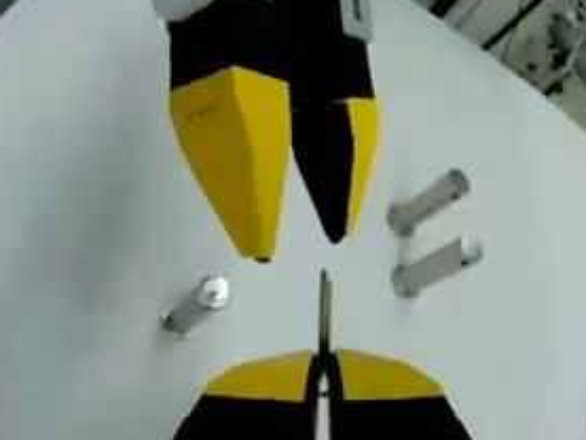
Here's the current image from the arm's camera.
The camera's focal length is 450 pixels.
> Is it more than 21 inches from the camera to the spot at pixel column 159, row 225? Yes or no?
no
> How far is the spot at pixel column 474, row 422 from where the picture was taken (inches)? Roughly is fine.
roughly 11 inches
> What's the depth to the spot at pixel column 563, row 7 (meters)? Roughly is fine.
roughly 1.82 meters
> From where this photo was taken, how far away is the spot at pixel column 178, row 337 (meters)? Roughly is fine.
roughly 0.22 meters
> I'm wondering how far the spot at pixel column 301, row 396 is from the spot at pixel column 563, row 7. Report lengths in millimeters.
roughly 2489 millimeters
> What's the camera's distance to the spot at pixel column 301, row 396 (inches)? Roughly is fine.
roughly 4 inches
